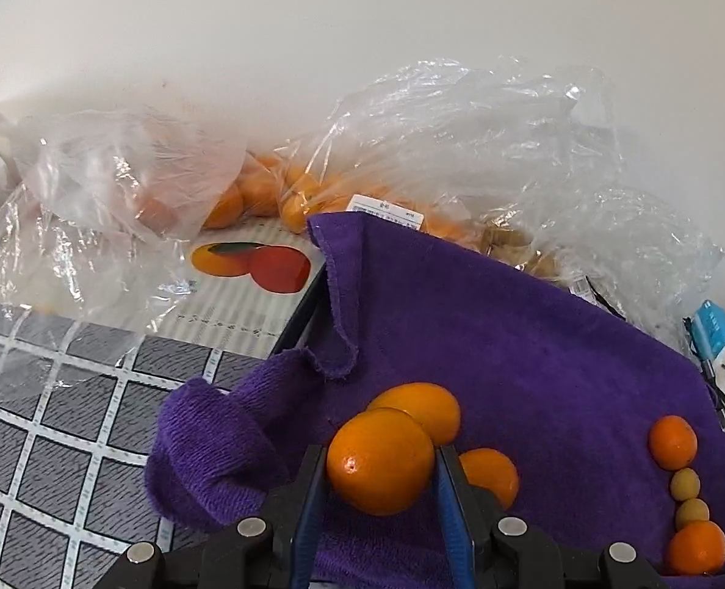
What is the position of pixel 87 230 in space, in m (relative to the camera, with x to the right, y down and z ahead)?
(-0.167, -0.047, 0.183)

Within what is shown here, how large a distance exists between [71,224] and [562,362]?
0.343m

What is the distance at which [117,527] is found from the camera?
100mm

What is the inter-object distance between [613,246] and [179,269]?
0.358 m

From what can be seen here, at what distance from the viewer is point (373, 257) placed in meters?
0.243

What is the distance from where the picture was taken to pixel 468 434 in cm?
17.2

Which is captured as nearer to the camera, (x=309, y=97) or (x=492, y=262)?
(x=492, y=262)

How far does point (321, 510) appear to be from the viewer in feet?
0.300

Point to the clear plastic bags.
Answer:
(288, 180)

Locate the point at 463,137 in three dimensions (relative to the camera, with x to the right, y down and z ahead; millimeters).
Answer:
(83, -138, 295)

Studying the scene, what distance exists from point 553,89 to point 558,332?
0.180 metres

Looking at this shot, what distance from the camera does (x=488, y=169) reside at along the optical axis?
307 millimetres

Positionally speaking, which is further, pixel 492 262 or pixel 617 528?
pixel 492 262

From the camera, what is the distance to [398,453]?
0.098 m

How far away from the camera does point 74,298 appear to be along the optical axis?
6.54 inches

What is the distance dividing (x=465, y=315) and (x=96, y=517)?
24.0 cm

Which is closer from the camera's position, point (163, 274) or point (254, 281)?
point (163, 274)

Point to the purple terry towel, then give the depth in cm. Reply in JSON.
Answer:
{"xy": [508, 334], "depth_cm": 24.5}

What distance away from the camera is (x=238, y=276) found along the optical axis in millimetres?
237
